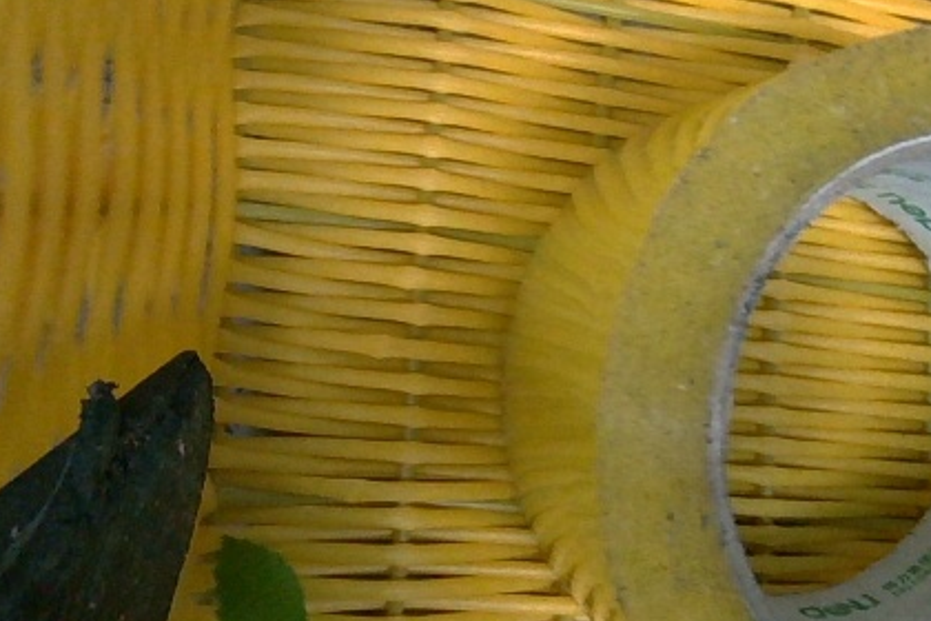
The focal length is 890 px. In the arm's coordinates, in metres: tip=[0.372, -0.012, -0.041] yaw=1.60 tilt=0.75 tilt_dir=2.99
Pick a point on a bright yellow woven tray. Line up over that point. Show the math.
Bright yellow woven tray: at (260, 109)
Going straight down, the gripper lands at: (546, 388)
Error right in the image ≈ -0.042 m
Error up in the image ≈ 0.045 m
Image right, in the arm's axes = (cos(yaw), sin(yaw)) = (cos(1.60), sin(1.60)) = (-0.029, 1.000)
Image up, in the arm's axes = (-sin(yaw), cos(yaw)) = (-1.000, -0.029)
Move = error right × image right + error up × image up = -0.042 × (-0.029, 1.000) + 0.045 × (-1.000, -0.029) = (-0.044, -0.043) m
Target = tip + move = (0.372, -0.012) + (-0.044, -0.043) = (0.328, -0.055) m
Length of the move = √((-0.044)² + (-0.043)²) = 0.062 m
Lined up already (within 0.02 m)? 0.062 ≥ 0.02, so no
